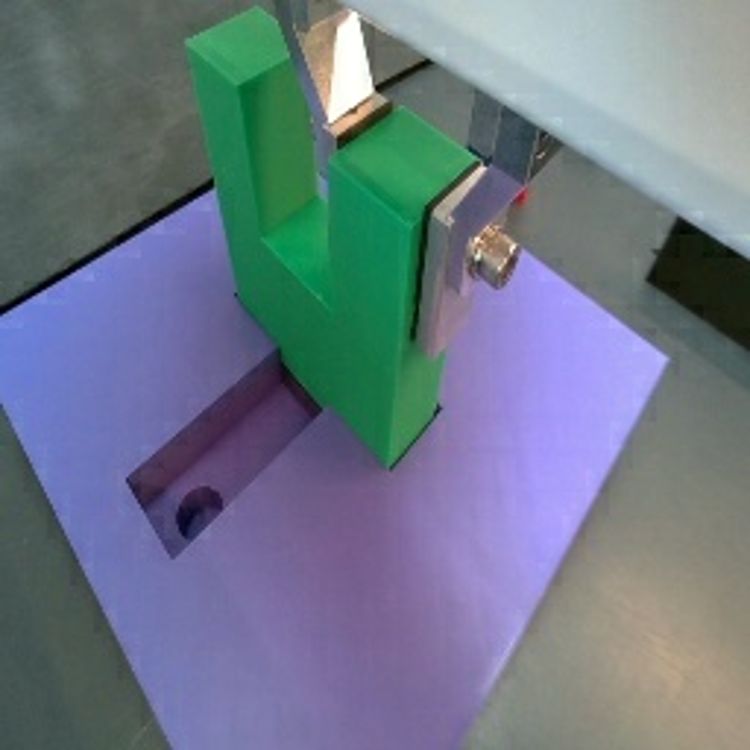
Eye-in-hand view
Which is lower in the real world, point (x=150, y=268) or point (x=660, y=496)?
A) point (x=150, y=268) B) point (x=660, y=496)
B

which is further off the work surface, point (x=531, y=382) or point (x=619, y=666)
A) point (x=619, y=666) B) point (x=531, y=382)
B

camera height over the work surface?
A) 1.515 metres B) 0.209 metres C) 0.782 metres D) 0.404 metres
B

